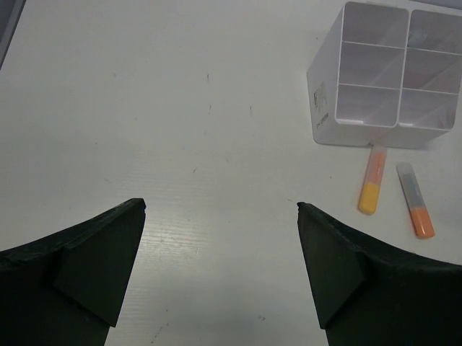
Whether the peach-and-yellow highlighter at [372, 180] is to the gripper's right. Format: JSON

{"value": true}

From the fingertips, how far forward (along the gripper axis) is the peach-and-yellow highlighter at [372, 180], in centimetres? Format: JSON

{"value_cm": 18.2}

